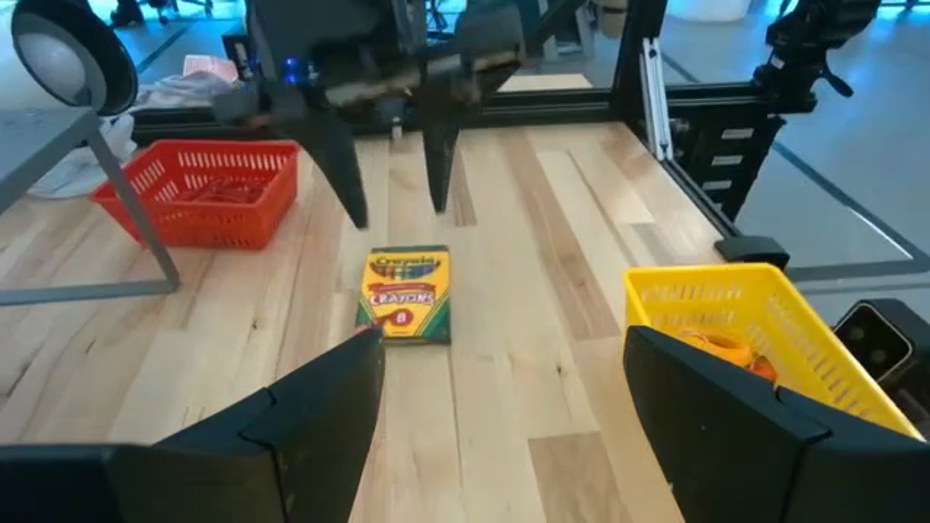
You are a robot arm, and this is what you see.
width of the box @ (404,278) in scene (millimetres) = 70
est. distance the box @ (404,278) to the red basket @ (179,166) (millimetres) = 292
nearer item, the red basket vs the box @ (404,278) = box
